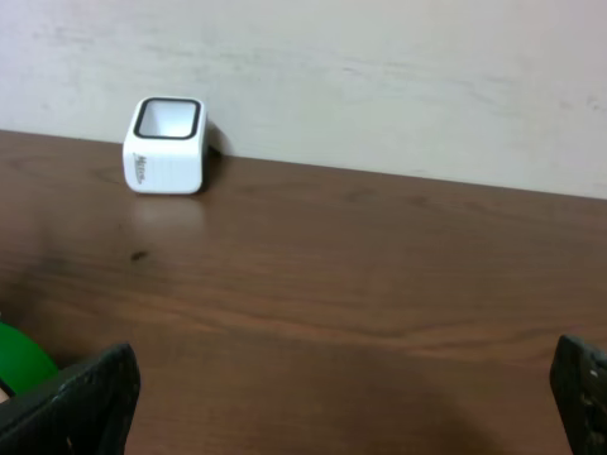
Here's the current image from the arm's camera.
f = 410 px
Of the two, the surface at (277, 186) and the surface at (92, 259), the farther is the surface at (277, 186).
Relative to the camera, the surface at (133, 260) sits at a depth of 15.5 inches.
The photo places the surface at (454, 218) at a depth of 19.5 inches.
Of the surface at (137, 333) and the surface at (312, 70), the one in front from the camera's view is the surface at (137, 333).
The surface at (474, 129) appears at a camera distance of 21.0 inches.
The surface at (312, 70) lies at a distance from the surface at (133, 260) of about 12.6 inches.
